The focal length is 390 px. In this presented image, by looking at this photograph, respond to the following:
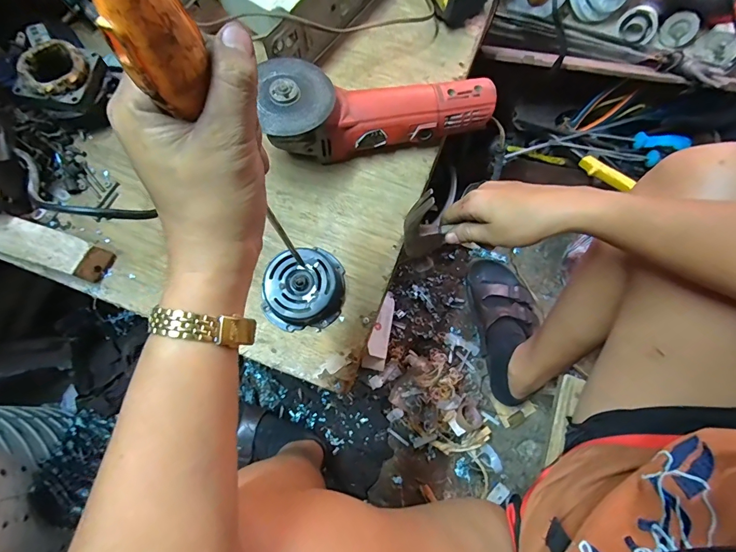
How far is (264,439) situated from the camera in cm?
57.4

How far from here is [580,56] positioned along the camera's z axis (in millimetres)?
682

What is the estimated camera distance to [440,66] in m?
0.510

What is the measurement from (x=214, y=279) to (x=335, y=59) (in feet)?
1.419

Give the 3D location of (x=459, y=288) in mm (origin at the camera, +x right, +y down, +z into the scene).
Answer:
(180, 24, 761)

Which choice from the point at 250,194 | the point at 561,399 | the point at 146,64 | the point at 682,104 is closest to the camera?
the point at 146,64

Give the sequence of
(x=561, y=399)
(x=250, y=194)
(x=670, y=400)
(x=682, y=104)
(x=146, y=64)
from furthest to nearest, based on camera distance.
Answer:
(x=682, y=104) → (x=561, y=399) → (x=670, y=400) → (x=250, y=194) → (x=146, y=64)

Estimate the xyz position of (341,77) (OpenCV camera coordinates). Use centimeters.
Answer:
(-3.4, -25.5, 49.9)

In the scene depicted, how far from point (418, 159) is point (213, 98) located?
34.4 cm

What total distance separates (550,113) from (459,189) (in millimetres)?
204

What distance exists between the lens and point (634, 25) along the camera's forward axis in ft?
2.124

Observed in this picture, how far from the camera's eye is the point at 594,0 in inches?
26.56

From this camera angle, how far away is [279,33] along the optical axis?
419 mm

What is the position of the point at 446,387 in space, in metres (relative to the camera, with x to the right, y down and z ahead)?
(0.136, 0.193, 0.673)

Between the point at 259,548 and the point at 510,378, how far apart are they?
50.8 cm

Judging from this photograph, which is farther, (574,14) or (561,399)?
(574,14)

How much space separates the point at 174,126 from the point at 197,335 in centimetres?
9.2

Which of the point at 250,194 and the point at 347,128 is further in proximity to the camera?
the point at 347,128

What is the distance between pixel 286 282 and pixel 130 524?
0.875ft

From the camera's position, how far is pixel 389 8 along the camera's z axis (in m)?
0.533

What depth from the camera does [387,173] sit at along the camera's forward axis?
469 mm

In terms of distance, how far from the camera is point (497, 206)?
1.189ft
